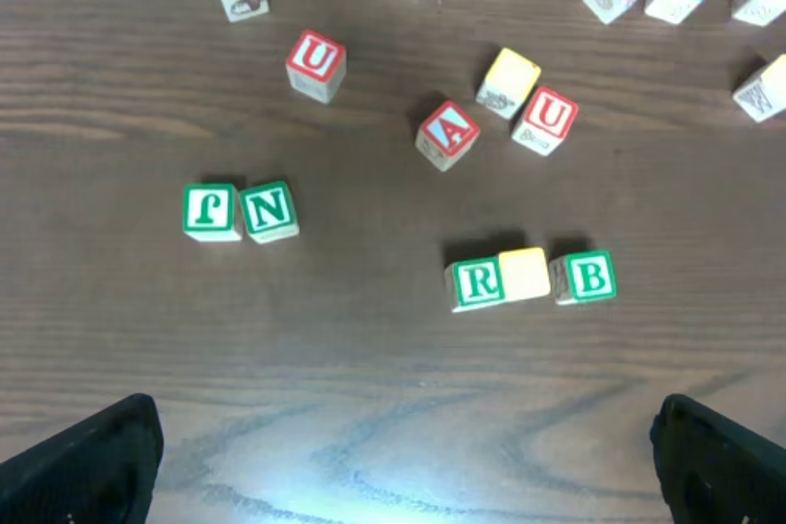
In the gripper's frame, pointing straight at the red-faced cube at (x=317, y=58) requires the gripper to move up.
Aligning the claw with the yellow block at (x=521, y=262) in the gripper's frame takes 75 mm to the right and 78 mm down.
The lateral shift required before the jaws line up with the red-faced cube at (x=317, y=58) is 56 mm to the left.
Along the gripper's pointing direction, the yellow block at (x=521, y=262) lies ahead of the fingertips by 211 mm.
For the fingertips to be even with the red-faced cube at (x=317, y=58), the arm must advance 279 mm.
